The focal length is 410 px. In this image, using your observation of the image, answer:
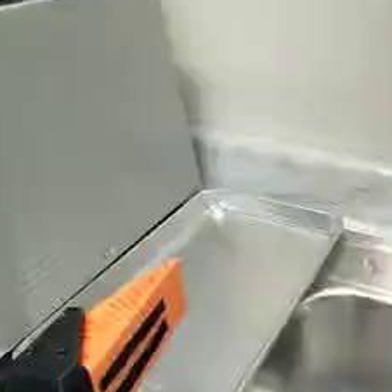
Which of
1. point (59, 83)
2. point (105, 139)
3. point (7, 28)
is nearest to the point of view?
point (7, 28)

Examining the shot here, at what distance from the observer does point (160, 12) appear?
52.8cm

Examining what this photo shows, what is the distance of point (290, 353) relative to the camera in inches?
18.52

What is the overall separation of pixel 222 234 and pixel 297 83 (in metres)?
0.235

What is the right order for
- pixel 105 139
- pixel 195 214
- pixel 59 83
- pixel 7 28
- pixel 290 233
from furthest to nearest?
pixel 195 214
pixel 290 233
pixel 105 139
pixel 59 83
pixel 7 28

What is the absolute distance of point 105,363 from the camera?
0.142m

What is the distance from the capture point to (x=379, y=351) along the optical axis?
1.563 ft

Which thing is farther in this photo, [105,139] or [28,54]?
[105,139]

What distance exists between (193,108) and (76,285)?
0.300 metres

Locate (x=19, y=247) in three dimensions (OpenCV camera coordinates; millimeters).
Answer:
(-155, 47, 471)

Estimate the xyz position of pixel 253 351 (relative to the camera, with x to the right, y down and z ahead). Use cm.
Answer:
(6.0, 16.0, 43.9)

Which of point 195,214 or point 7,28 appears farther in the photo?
point 195,214

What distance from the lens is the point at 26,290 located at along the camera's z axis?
0.488m

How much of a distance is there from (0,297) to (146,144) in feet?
0.706

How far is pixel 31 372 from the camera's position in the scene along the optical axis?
130 mm

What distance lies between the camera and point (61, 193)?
1.607 ft

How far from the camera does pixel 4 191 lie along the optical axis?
44.6 cm

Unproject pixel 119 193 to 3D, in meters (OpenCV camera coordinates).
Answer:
(-0.083, -0.004, 0.548)

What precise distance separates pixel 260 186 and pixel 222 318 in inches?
8.79

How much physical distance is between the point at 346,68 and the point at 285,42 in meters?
0.087

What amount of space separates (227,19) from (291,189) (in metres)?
0.250

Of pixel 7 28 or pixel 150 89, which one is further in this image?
pixel 150 89

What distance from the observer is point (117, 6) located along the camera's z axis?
483 millimetres
